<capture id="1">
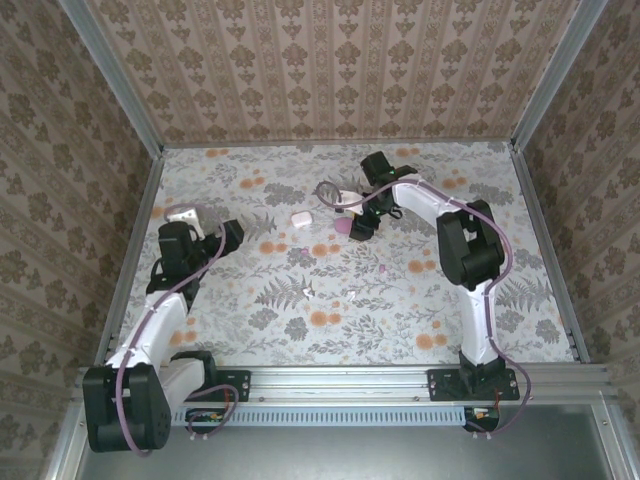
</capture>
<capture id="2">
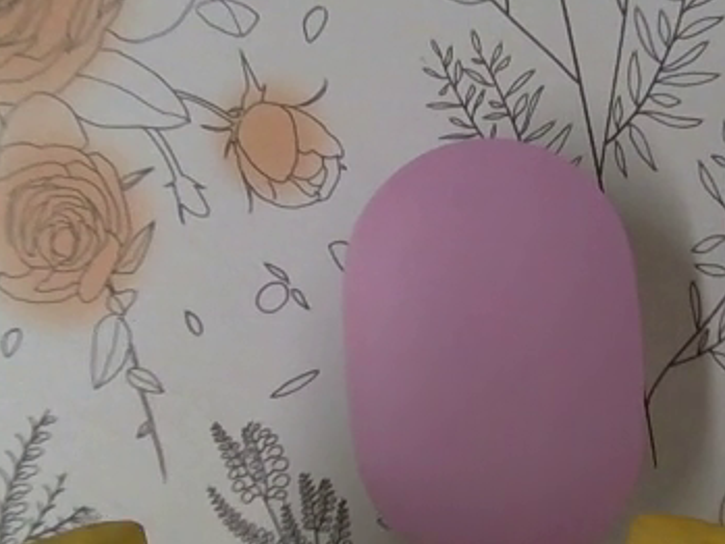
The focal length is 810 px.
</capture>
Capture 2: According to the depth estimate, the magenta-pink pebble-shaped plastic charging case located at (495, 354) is 4.3 in from the camera.
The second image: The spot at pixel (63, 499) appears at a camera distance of 5.3 in.
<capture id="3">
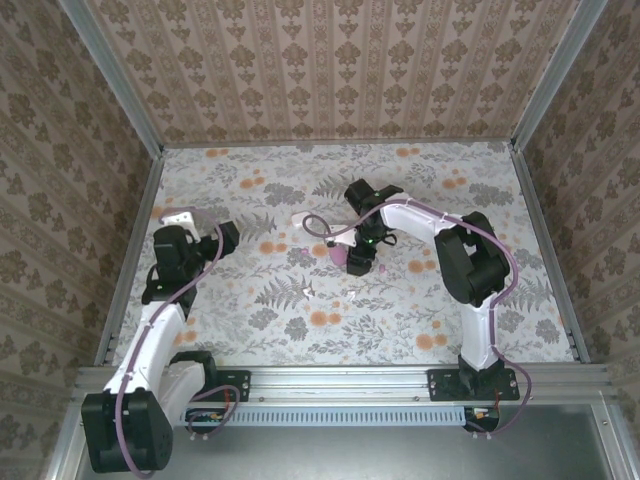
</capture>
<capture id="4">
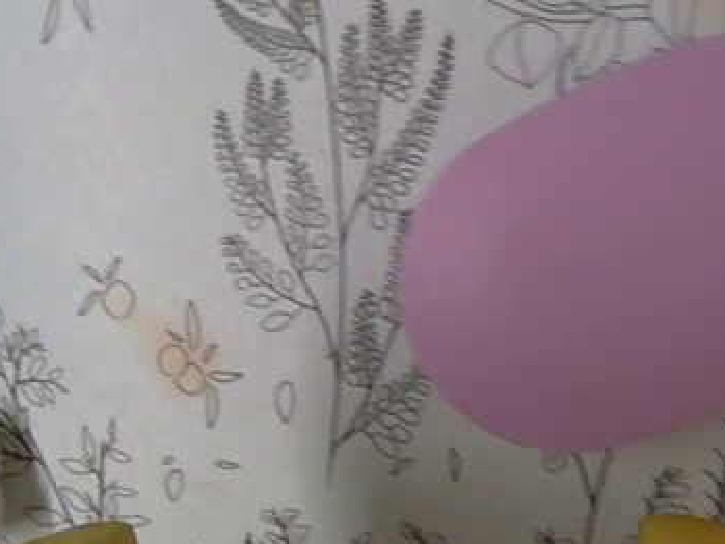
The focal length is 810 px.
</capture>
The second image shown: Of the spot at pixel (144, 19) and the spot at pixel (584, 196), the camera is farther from the spot at pixel (144, 19).
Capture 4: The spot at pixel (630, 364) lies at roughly 4.1 in from the camera.
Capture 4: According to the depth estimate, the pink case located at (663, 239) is 3.9 in from the camera.
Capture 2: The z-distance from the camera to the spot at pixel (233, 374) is 5.3 in.
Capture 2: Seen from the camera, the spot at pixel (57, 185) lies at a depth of 5.3 in.
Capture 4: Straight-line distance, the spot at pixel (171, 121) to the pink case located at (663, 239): 2.8 in.
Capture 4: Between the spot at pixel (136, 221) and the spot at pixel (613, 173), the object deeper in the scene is the spot at pixel (136, 221).
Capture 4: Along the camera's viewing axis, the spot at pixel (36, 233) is 5.1 in out.
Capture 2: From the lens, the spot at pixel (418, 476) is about 4.4 in away.
